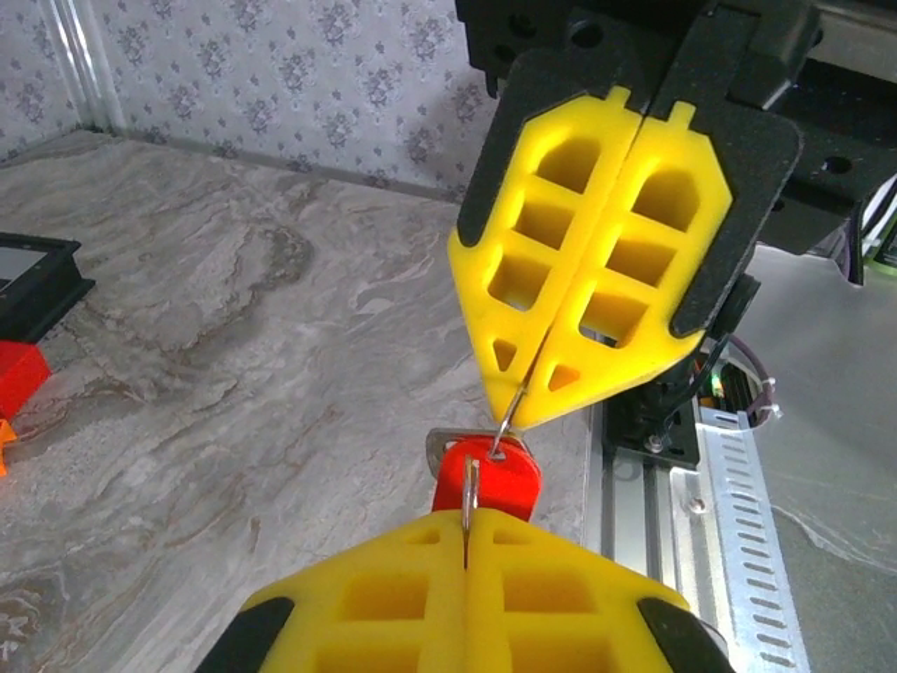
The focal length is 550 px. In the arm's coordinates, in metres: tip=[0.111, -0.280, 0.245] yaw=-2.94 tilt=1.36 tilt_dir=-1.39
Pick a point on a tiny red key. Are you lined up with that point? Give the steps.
Tiny red key: pixel (512, 477)
Going straight down, the gripper lands at: (463, 544)
Offset right in the image ~ 0.011 m
Offset up in the image ~ 0.020 m
Image right, in the arm's axes = (cos(yaw), sin(yaw)) = (cos(-2.94), sin(-2.94)) = (-0.980, -0.200)
Image up, in the arm's axes = (-sin(yaw), cos(yaw)) = (0.200, -0.980)
Move = offset right * image right + offset up * image up = 0.011 * (-0.980, -0.200) + 0.020 * (0.200, -0.980) = (-0.007, -0.022) m
Target = tip + move = (0.111, -0.280) + (-0.007, -0.022) = (0.104, -0.302) m
Length of the move = sqrt((-0.007)**2 + (-0.022)**2) = 0.023 m
Lined up (within 0.02 m)? 0.023 >= 0.02, so no
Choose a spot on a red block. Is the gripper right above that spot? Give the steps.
Red block: pixel (23, 365)
Going straight down, the gripper lands at: (463, 544)
Offset right in the image ~ -0.289 m
Offset up in the image ~ 0.232 m
Image right, in the arm's axes = (cos(yaw), sin(yaw)) = (cos(-2.94), sin(-2.94)) = (-0.980, -0.200)
Image up, in the arm's axes = (-sin(yaw), cos(yaw)) = (0.200, -0.980)
Move = offset right * image right + offset up * image up = -0.289 * (-0.980, -0.200) + 0.232 * (0.200, -0.980) = (0.330, -0.170) m
Target = tip + move = (0.111, -0.280) + (0.330, -0.170) = (0.441, -0.450) m
Length of the move = sqrt(0.330**2 + (-0.170)**2) = 0.371 m
Lined up (within 0.02 m)? 0.371 >= 0.02, so no
